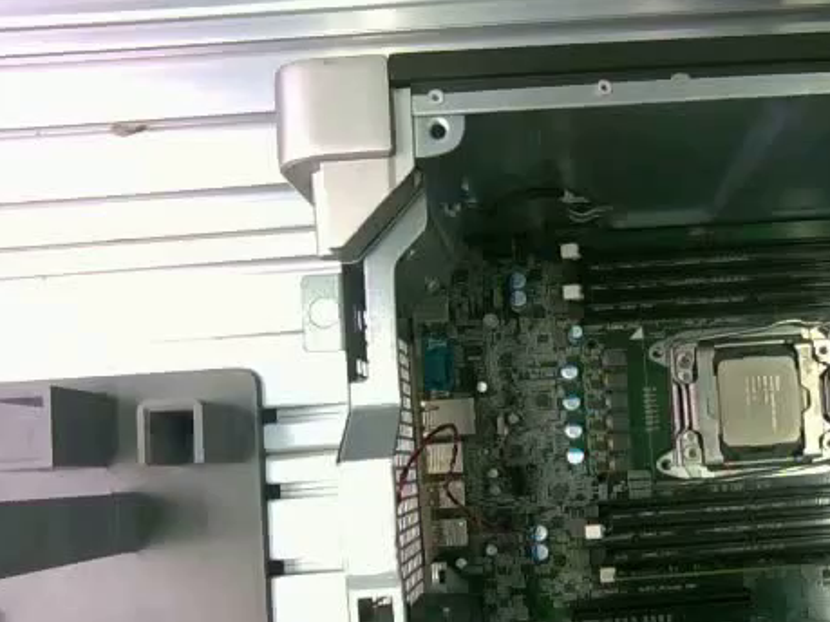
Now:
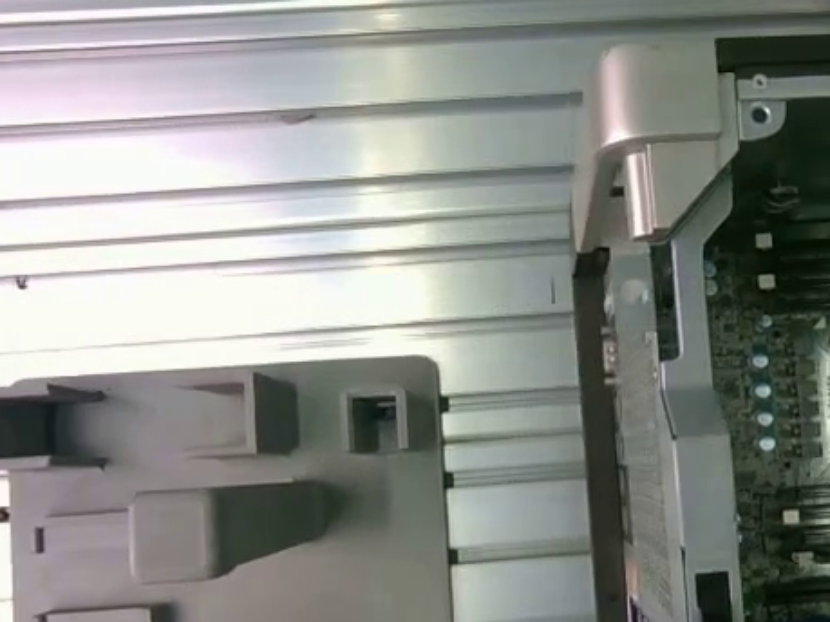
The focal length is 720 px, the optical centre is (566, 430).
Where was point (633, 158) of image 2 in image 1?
[315, 177]
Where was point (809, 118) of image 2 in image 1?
[513, 132]
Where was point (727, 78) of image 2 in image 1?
[403, 94]
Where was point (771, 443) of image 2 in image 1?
[579, 456]
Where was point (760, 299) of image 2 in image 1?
[569, 309]
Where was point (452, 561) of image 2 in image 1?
[274, 573]
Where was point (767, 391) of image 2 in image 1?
[576, 403]
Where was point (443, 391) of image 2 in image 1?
[268, 403]
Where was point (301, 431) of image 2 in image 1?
[120, 443]
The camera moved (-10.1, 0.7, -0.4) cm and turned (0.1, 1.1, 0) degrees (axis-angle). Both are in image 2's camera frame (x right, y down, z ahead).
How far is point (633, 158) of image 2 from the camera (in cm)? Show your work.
In image 1: (315, 177)
Lens distortion: small
With the camera's turn undone = (315, 177) rotated by (-0.1, -1.1, 0) degrees = (300, 177)
Parallax in x = 300 - 633 = -333 px
Pixels from centre = 300 - 566 = -266 px
Depth = (focal length * move right - pixels from centre * move ahead) / parallax = (720 * (-10.1) - (-266) * (-0.4)) / (-333) = (-7272 - 106.4) / (-333) = -7378.4 / (-333) = 22.2 cm
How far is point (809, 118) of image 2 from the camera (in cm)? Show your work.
In image 1: (513, 132)
Lens distortion: small
With the camera's turn undone = (513, 132) rotated by (-0.1, -1.1, 0) degrees = (499, 133)
Parallax in x = 499 - 809 = -310 px
Pixels from centre = 499 - 566 = -67 px
Depth = (focal length * move right - pixels from centre * move ahead) / parallax = (720 * (-10.1) - (-67) * (-0.4)) / (-310) = (-7272 - 26.8) / (-310) = -7298.8 / (-310) = 23.5 cm
